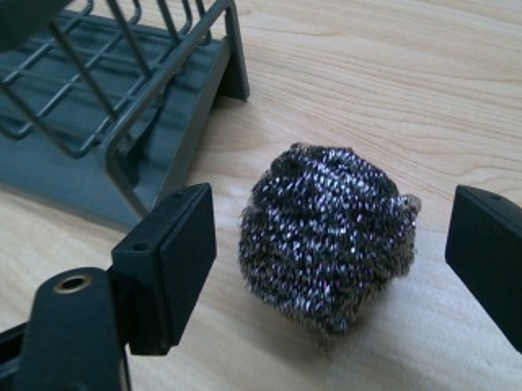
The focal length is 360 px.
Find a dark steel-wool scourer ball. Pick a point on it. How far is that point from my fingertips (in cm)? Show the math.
Where the fingertips would meet: pixel (330, 215), depth ≈ 11.2 cm
Dark steel-wool scourer ball: pixel (328, 233), depth ≈ 10.7 cm
Ahead = object depth - fingertip depth = 10.7 - 11.2 = -0.5 cm
Right of the fingertips ≈ -0.1 cm
Down from the fingertips ≈ 0.5 cm
Distance = sqrt(ahead^2 + right^2 + down^2) = sqrt((-0.5)^2 + (-0.1)^2 + 0.5^2) = 0.7 cm
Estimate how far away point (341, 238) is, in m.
0.107
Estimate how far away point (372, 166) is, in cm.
11.0
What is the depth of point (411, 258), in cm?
12.1
